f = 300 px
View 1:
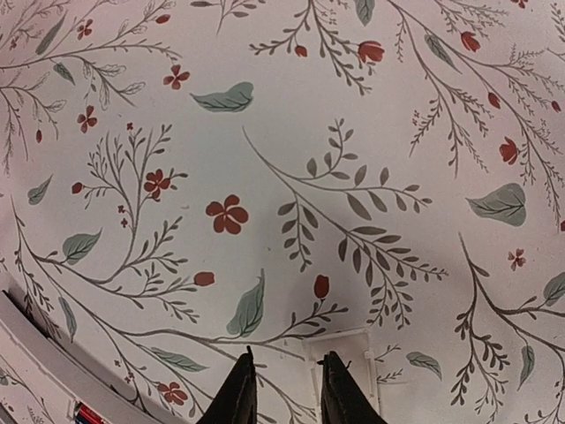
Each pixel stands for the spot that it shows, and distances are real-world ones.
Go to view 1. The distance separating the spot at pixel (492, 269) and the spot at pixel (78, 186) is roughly 20.2 cm.
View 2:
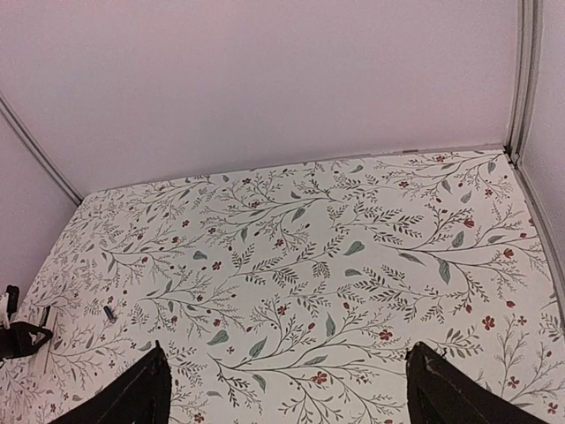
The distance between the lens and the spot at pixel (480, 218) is 37.4 cm.
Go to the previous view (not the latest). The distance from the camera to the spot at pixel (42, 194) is 13.2 cm.
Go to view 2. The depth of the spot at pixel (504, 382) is 22.8 cm.
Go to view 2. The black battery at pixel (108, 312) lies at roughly 45.6 cm from the camera.
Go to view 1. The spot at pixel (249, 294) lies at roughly 12.1 cm from the camera.
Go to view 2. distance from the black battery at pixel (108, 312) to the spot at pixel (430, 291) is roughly 51.6 cm
